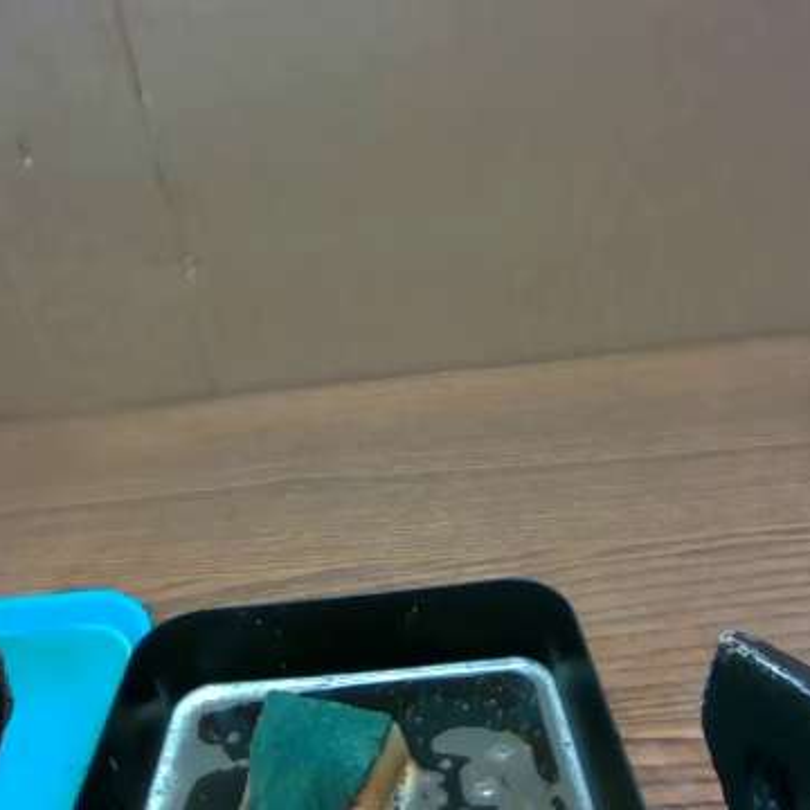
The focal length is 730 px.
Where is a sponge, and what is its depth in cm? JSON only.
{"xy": [329, 757], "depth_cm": 26.1}
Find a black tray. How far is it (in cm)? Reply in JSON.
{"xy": [489, 619], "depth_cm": 31.9}
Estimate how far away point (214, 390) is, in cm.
65.0
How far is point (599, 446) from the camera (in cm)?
48.5
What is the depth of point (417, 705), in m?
0.311
